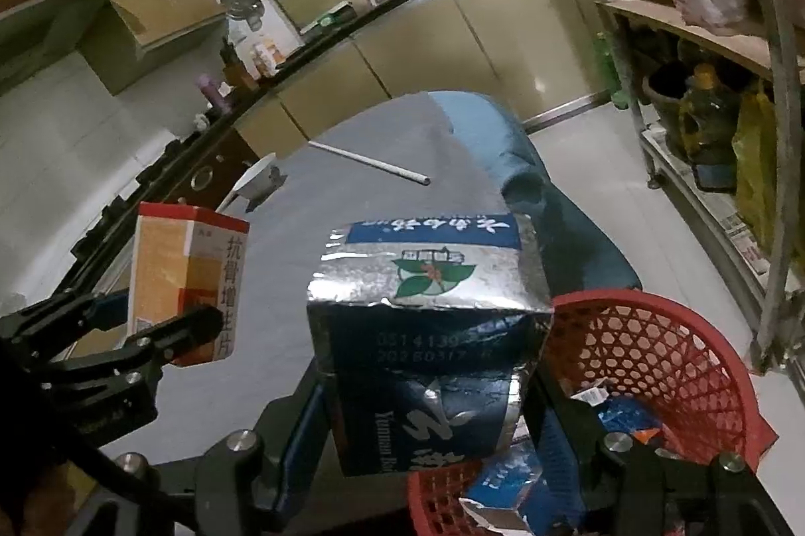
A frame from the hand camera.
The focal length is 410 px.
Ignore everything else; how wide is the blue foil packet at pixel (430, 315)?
0.053 m
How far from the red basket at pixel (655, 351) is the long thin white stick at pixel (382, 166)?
0.416 m
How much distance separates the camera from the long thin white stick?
0.557 m
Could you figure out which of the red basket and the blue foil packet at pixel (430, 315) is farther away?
the red basket
